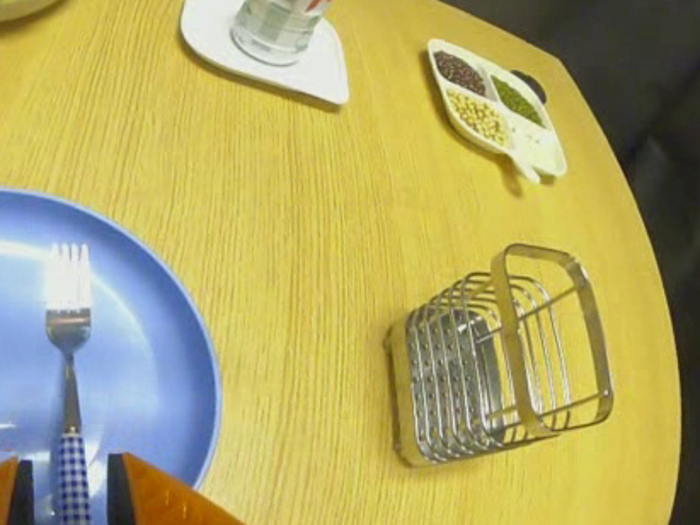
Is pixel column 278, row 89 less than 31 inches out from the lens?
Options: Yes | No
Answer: Yes
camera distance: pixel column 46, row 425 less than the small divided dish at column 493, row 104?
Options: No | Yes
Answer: Yes
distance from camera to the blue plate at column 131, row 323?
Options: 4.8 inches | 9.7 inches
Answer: 9.7 inches
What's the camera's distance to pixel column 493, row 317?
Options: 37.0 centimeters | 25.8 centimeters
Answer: 37.0 centimeters
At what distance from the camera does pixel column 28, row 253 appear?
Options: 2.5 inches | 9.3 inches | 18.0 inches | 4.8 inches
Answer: 9.3 inches
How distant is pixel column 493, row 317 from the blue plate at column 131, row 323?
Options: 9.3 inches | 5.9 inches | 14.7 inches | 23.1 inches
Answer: 9.3 inches
